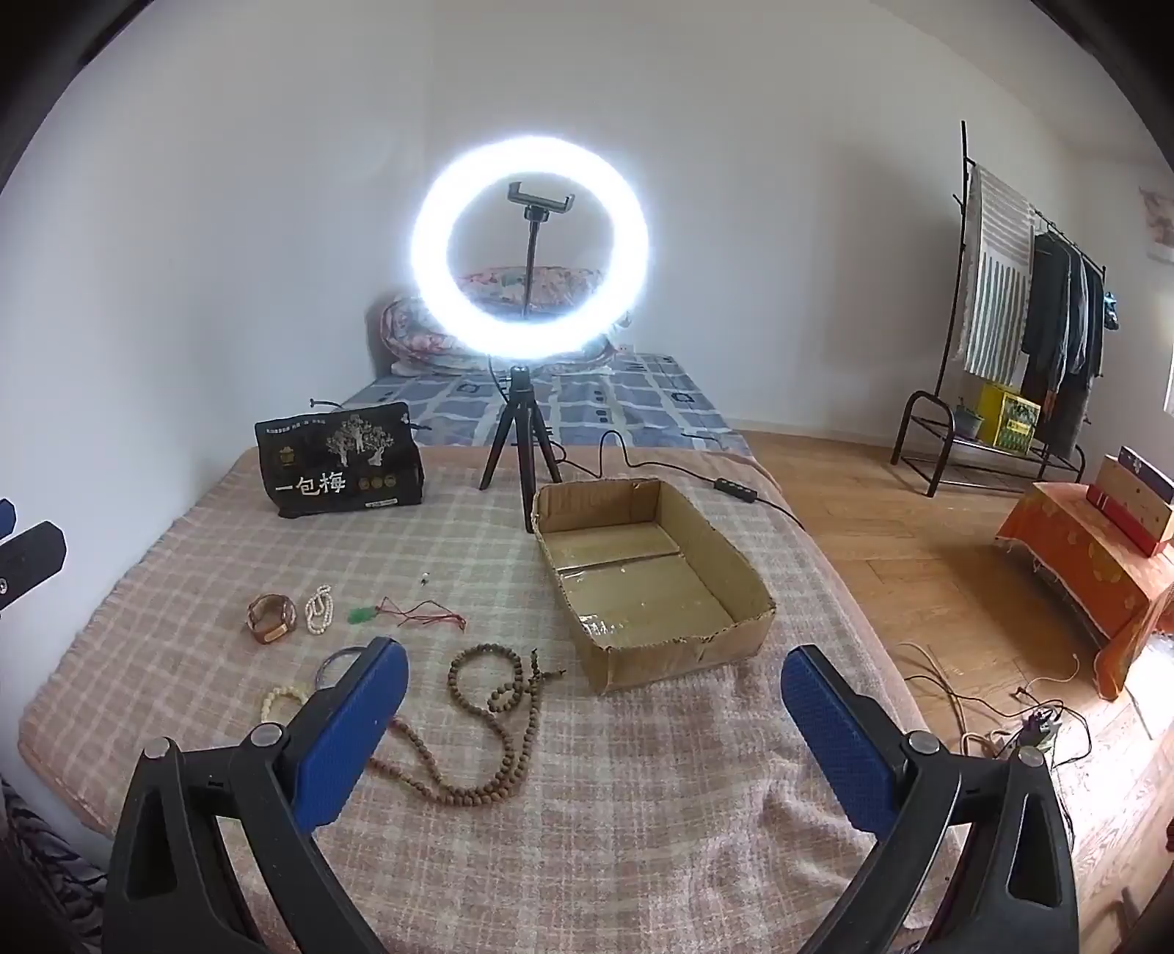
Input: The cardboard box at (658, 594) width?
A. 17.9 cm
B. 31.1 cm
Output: A
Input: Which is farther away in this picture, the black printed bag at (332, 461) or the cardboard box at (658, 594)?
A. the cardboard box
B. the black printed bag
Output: B
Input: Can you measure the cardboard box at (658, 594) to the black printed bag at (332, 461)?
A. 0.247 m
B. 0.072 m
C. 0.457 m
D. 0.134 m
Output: C
